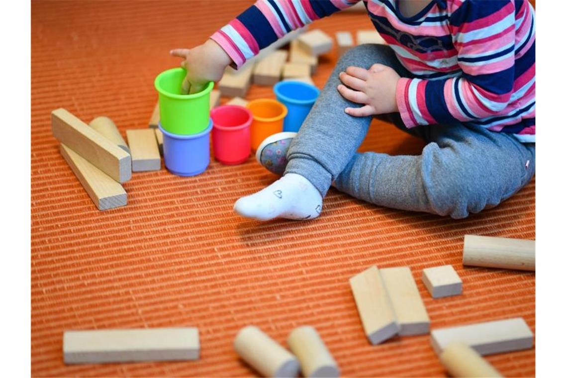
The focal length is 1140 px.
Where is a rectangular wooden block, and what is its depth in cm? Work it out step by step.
Location: (131, 345)
Opposite edges: (63, 347), (198, 342)
Apparent size = √((198 − 63)² + (347 − 342)²) = 135 px
Actual size ≈ 14.1 cm
Depth = focal length × actual size ÷ apparent size = 1140 × 14.1 ÷ 135 = 119.1 cm
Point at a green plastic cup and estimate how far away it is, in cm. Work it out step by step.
Location: (181, 105)
Opposite edges: (163, 71), (198, 133)
Apparent size = √((198 − 163)² + (133 − 71)²) = 71 px
Actual size ≈ 8.8 cm
Depth = focal length × actual size ÷ apparent size = 1140 × 8.8 ÷ 71 = 141.3 cm
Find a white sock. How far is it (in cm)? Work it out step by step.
Location: (283, 200)
Opposite edges: (234, 207), (320, 195)
Apparent size = √((320 − 234)² + (207 − 195)²) = 87 px
Actual size ≈ 10.2 cm
Depth = focal length × actual size ÷ apparent size = 1140 × 10.2 ÷ 87 = 133.7 cm
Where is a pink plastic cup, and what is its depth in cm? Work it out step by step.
Location: (231, 134)
Opposite edges: (230, 105), (232, 164)
Apparent size = √((232 − 230)² + (164 − 105)²) = 59 px
Actual size ≈ 7.7 cm
Depth = focal length × actual size ÷ apparent size = 1140 × 7.7 ÷ 59 = 148.8 cm
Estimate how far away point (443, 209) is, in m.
1.354
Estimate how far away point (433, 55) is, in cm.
138.3
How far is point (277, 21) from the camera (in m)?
1.431
